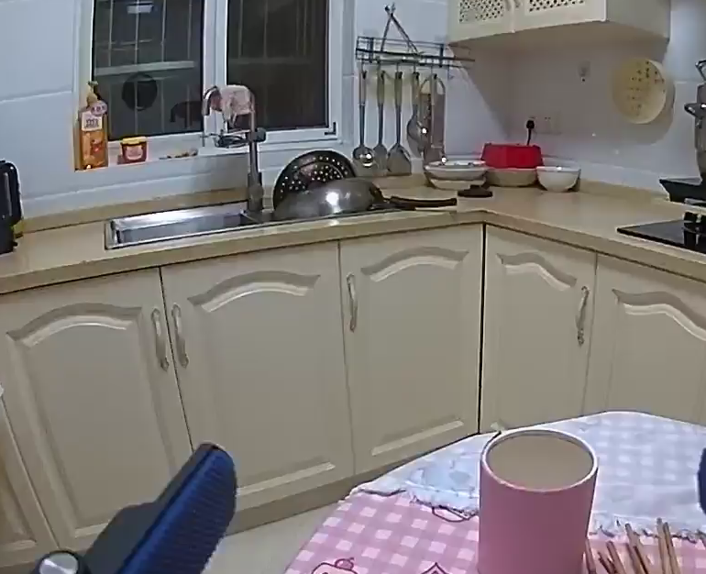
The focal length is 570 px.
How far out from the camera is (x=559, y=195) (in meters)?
1.740

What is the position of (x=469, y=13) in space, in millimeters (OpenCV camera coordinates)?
(383, -981, 1821)

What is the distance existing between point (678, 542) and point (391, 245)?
1.097 m

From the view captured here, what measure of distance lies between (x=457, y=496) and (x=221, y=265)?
2.890 ft

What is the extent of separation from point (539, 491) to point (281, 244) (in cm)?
102.9

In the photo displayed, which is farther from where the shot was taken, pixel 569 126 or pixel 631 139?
pixel 569 126

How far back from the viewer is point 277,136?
6.125 ft

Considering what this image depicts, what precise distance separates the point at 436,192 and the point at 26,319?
1255 mm

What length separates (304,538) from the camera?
4.595 ft

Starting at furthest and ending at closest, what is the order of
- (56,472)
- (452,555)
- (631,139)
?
(631,139) > (56,472) > (452,555)

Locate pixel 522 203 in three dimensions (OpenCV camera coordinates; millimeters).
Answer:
(500, -253, 1620)

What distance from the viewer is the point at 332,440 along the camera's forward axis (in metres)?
1.479

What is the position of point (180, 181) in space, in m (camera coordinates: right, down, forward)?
(-0.556, -0.328, 1.715)

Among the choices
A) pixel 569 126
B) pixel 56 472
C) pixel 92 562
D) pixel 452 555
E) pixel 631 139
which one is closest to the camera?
pixel 92 562

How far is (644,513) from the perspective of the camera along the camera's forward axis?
1.365 ft

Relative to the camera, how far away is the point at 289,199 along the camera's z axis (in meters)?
1.549

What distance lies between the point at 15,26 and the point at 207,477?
1.762 m

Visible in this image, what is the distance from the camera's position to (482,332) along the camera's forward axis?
159.9cm

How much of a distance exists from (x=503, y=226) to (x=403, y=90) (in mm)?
771

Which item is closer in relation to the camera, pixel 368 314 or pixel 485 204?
pixel 368 314

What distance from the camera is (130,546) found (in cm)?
8.3

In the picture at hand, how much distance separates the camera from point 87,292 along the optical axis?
3.661 feet

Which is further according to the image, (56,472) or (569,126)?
(569,126)
